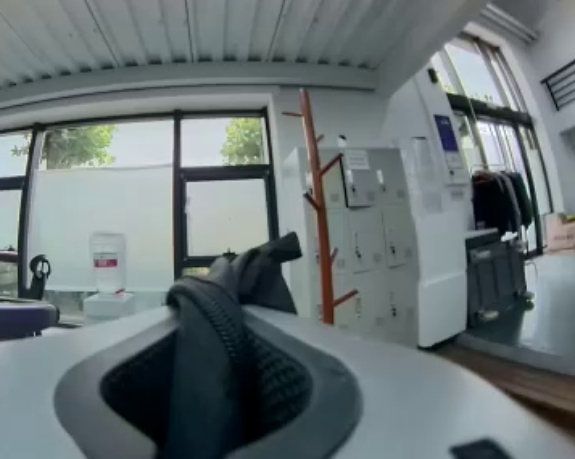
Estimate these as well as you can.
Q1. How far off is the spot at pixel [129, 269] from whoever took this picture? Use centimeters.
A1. 191 centimetres

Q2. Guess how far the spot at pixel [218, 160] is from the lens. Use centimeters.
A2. 222 centimetres

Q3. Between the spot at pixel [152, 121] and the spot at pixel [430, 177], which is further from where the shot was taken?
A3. The spot at pixel [430, 177]

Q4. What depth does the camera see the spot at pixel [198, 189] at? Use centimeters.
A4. 212 centimetres

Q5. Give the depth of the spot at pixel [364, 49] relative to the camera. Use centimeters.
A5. 205 centimetres

